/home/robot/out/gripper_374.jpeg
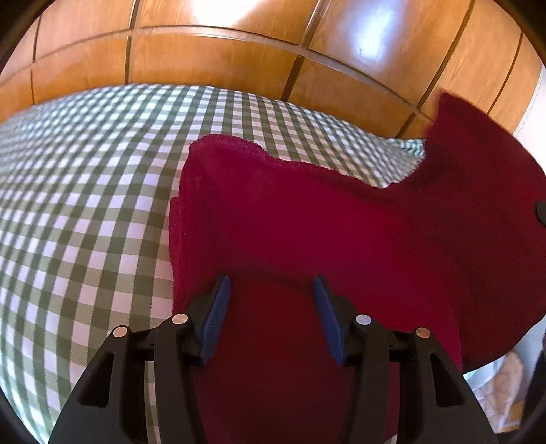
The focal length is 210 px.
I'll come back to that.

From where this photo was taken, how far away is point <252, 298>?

Roughly 12.3 cm

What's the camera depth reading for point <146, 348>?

Roughly 5.9 cm

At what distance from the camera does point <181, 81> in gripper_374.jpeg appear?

Roughly 32.8 cm

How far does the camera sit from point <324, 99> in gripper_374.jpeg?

Roughly 41.4 cm

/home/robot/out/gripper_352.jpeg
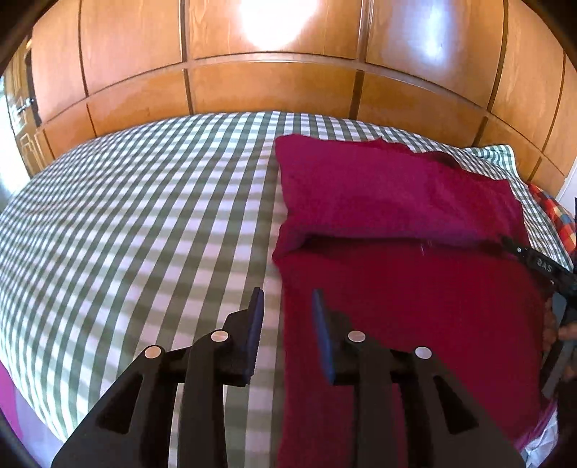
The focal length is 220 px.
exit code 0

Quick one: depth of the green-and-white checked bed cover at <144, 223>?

Roughly 19.2 cm

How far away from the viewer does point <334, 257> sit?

Roughly 17.3 cm

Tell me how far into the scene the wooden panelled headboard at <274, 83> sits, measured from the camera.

Roughly 36.8 cm

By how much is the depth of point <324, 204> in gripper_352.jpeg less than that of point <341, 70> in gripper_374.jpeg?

16.7 cm

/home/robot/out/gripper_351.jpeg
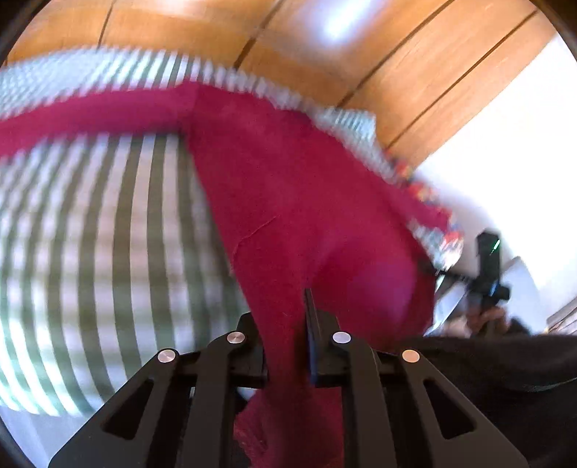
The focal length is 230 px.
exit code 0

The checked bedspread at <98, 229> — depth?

Roughly 12.2 cm

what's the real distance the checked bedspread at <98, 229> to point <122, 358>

Roughly 9.3 cm

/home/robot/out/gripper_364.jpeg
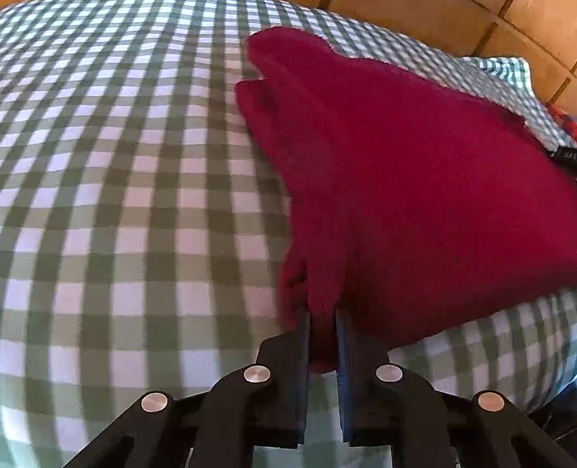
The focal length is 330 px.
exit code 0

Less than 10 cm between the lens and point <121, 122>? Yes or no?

No

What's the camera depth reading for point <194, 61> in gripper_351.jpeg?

Roughly 35.1 cm

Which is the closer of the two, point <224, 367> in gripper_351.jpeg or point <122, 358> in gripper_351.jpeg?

Point <224, 367> in gripper_351.jpeg

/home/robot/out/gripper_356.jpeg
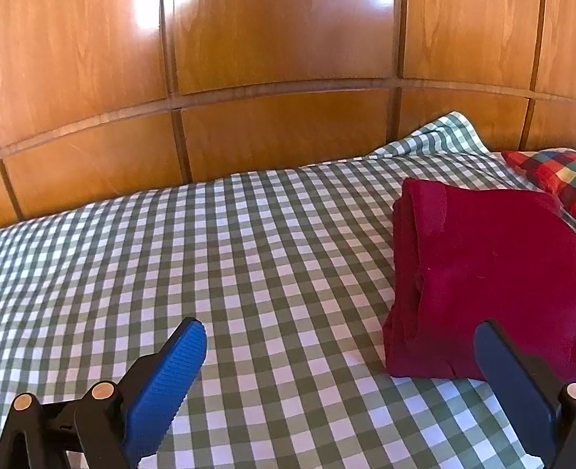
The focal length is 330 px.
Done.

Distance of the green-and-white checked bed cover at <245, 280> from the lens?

Roughly 32.2 cm

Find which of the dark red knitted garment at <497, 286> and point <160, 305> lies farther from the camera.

Point <160, 305>

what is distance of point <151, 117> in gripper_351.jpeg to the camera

Roughly 18.3 cm

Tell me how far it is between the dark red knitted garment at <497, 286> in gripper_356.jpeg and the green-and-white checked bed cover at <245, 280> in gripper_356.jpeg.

Roughly 22.7 cm

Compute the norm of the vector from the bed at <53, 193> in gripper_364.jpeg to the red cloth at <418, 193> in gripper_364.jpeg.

Roughly 20.0 cm

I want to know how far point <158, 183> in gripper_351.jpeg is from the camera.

Roughly 17.4 cm

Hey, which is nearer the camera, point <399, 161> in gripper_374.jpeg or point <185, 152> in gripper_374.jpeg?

Point <185, 152> in gripper_374.jpeg

